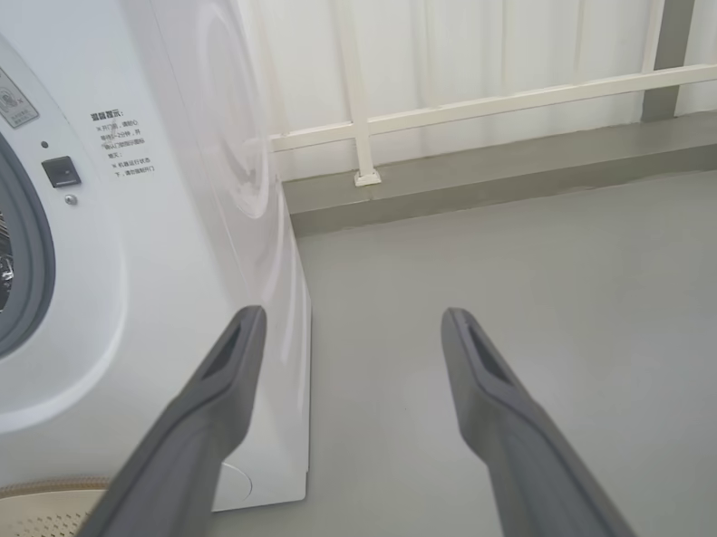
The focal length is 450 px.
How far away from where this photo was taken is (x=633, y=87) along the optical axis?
121.3 cm

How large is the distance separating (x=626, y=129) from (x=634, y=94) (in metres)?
0.108

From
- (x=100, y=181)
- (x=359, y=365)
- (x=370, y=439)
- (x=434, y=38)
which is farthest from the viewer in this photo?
(x=434, y=38)

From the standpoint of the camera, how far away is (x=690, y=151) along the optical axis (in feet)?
3.843

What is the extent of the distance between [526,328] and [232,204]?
571 mm

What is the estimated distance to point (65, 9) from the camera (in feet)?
0.871

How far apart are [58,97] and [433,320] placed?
2.241ft

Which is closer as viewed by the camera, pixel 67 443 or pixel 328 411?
pixel 67 443

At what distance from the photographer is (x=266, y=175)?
0.654 m

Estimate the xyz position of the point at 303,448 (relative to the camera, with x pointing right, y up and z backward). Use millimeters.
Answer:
(-73, -235, -569)

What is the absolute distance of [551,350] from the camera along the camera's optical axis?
734 millimetres

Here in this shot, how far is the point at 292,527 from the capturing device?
539 millimetres

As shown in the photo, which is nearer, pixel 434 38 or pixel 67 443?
pixel 67 443

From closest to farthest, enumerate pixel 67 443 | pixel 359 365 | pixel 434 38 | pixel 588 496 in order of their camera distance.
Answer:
pixel 588 496 < pixel 67 443 < pixel 359 365 < pixel 434 38

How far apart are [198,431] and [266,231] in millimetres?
513

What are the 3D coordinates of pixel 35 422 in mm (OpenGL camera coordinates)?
(-335, -160, -437)

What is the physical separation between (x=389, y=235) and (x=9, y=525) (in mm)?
919

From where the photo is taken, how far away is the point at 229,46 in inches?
20.93

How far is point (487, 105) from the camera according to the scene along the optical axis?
48.27 inches

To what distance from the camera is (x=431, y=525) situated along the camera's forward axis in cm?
52.1

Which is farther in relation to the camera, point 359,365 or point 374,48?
point 374,48

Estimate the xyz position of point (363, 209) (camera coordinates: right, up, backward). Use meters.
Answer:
(0.010, 0.158, -1.205)

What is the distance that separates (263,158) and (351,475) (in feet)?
1.518
